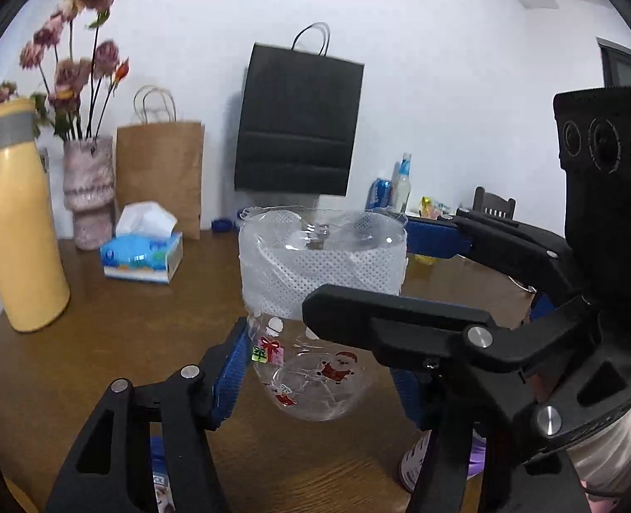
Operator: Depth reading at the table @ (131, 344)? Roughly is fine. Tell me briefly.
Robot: 243 millimeters or so.
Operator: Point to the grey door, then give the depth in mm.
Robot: I don't see any grey door in this image.
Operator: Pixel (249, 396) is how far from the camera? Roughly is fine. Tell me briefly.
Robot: Roughly 230 millimeters.
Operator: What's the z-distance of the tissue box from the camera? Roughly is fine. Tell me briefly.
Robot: That's 341 millimeters.
